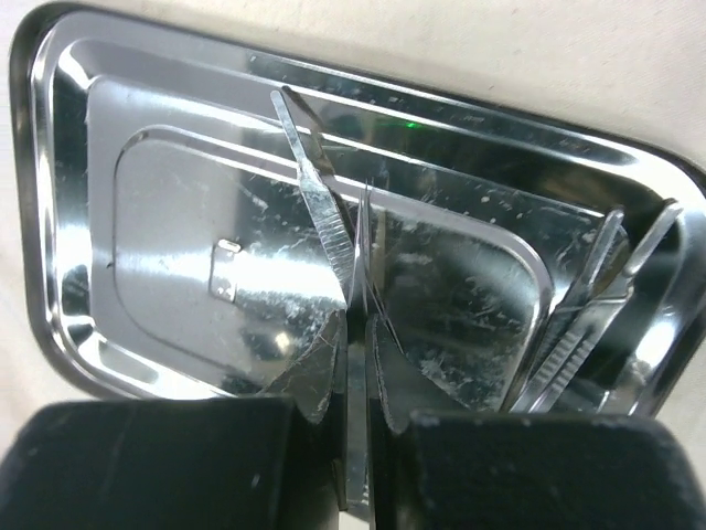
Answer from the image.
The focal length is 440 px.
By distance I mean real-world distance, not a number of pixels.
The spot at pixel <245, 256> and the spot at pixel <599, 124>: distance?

12.4 cm.

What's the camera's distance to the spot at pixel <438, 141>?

13.0 cm.

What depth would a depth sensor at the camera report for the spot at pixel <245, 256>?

16.5 cm.

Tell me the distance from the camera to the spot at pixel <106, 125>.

16.5 cm.

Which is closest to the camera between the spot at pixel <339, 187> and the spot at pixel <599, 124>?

The spot at pixel <599, 124>.

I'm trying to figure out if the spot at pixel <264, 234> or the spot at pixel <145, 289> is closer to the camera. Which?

The spot at pixel <264, 234>.

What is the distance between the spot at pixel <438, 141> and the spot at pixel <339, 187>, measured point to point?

3.5 cm.

